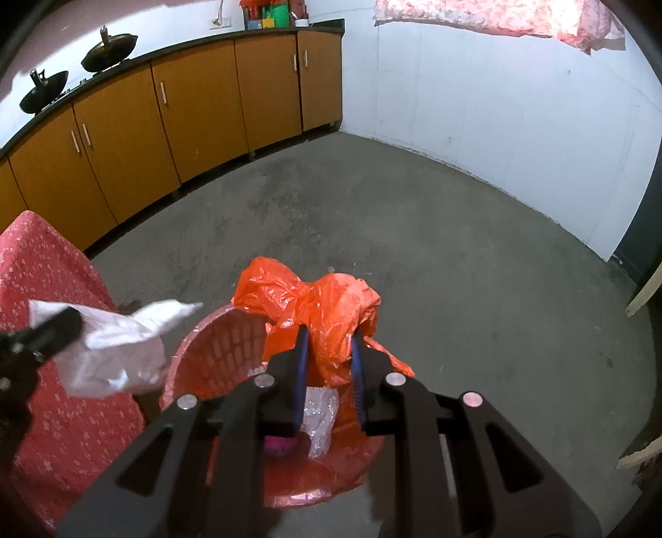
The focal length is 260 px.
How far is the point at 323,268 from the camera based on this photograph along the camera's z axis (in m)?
0.74

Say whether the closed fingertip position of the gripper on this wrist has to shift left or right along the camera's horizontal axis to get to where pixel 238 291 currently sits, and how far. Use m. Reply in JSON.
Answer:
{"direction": "left", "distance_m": 0.064}

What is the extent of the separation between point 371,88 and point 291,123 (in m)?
0.55

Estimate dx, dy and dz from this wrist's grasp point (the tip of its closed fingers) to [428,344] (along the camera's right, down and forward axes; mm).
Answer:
(238, 145, 436)

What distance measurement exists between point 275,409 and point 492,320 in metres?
0.71

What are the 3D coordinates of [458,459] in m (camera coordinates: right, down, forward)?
(0.038, 0.056, 0.052)

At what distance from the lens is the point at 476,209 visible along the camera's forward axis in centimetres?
95.2

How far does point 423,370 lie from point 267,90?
1.41 metres

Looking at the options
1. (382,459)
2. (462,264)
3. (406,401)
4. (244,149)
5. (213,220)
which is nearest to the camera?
(406,401)

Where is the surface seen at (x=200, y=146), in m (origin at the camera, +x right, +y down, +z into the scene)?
(-0.624, -0.599, 1.008)

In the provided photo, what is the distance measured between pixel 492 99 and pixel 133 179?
67.70 inches

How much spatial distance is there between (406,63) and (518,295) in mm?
1278

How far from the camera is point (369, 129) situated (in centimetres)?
146.8

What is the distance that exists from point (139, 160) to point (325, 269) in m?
0.96

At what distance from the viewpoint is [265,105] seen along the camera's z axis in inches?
44.06

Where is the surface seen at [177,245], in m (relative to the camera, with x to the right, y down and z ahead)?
(-0.579, -0.094, 0.843)

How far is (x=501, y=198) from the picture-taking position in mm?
1030

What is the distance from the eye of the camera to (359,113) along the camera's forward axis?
4.699 feet

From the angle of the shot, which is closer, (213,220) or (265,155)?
(213,220)

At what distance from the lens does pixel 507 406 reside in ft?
1.42

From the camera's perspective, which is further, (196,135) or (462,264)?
(196,135)

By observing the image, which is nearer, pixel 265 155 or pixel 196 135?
pixel 196 135

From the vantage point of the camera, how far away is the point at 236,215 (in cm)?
94.9

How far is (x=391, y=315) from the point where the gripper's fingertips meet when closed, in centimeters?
53.1

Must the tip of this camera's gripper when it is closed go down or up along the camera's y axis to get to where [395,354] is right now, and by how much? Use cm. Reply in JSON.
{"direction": "down", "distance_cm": 16.1}

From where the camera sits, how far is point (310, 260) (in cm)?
76.6

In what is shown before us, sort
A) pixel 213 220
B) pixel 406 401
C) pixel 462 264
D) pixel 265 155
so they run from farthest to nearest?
pixel 265 155 → pixel 213 220 → pixel 462 264 → pixel 406 401
